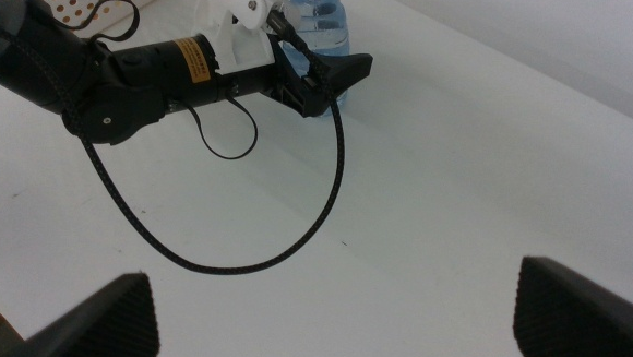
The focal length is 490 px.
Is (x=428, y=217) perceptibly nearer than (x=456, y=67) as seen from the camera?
Yes

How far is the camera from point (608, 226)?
0.479 m

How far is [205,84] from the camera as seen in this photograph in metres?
0.388

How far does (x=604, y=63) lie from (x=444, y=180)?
0.262 m

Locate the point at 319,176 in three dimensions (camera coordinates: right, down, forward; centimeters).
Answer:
(0.3, -0.2, 50.5)

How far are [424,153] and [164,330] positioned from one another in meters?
0.307

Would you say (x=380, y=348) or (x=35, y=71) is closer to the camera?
(x=35, y=71)

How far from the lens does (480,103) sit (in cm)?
56.0

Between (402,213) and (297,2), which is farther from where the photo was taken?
(402,213)

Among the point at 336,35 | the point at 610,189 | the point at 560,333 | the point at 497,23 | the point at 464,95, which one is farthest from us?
the point at 497,23

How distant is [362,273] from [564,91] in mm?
327

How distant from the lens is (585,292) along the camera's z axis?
0.311 feet

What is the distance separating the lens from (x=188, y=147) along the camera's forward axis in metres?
0.523

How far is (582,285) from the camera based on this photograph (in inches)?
3.88

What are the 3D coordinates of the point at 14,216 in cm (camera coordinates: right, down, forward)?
(-29.3, 3.7, 47.7)

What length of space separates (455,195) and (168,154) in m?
0.299

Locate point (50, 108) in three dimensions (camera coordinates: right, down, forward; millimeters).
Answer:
(-184, -48, 342)

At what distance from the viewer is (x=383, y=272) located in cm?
45.2

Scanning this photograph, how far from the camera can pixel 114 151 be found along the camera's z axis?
0.521 metres

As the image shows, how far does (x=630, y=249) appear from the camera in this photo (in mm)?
467

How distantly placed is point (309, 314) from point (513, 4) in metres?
0.449

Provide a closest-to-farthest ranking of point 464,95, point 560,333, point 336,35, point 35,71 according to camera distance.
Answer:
point 560,333 → point 35,71 → point 336,35 → point 464,95
